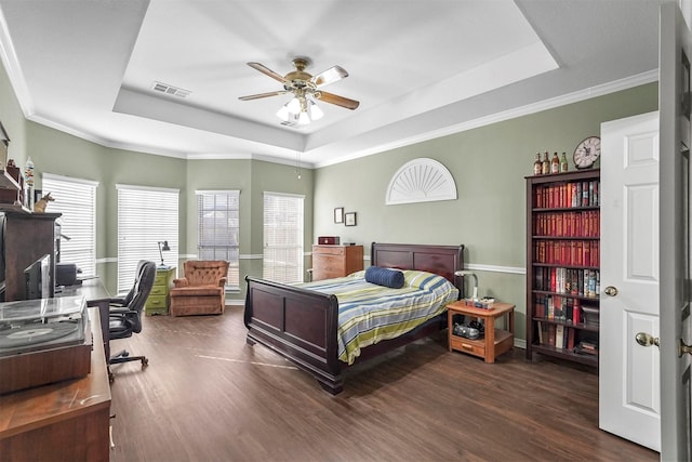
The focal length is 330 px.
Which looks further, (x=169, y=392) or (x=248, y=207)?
(x=248, y=207)

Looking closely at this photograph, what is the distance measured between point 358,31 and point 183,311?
4.68m

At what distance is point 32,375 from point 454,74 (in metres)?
3.97

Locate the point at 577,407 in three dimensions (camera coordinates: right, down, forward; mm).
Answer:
(1810, 1376, 2576)

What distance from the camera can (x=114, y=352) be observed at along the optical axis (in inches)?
146

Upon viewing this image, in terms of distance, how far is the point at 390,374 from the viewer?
3.19 m

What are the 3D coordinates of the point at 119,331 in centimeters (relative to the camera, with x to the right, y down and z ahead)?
(-213, 95, 311)

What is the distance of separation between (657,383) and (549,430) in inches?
28.6

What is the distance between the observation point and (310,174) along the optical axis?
6953 millimetres

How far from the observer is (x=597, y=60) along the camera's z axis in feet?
9.17

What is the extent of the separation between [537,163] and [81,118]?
213 inches

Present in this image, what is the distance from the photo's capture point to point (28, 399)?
3.45 ft

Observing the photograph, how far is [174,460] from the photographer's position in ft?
6.52

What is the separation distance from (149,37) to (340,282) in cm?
330

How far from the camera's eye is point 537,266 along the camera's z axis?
3467 mm

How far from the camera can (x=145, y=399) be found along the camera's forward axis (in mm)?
2680

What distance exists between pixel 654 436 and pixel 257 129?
532 cm

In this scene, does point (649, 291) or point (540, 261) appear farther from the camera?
point (540, 261)

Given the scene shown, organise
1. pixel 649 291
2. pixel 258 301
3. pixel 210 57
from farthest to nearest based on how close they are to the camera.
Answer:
pixel 258 301
pixel 210 57
pixel 649 291

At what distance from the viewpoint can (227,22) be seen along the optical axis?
2.67m

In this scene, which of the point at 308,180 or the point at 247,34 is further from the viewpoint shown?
the point at 308,180

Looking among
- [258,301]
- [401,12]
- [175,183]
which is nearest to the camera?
[401,12]

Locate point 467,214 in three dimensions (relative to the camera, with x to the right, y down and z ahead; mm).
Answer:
(1595, -213, 4328)
